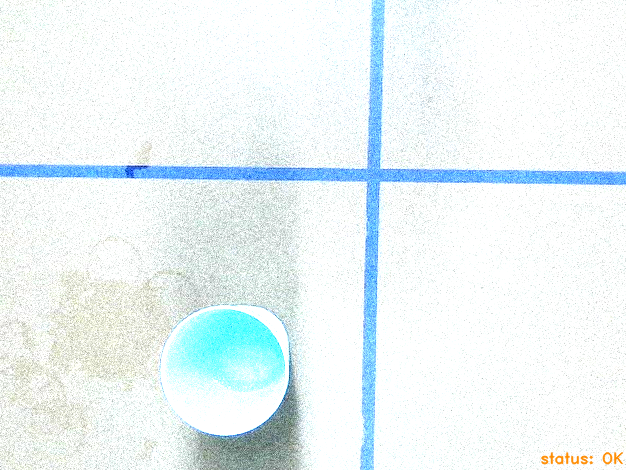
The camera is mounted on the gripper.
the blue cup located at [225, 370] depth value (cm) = 37.0
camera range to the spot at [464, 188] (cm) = 36.9
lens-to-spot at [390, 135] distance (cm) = 37.4
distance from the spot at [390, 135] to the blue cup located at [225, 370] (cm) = 21.6
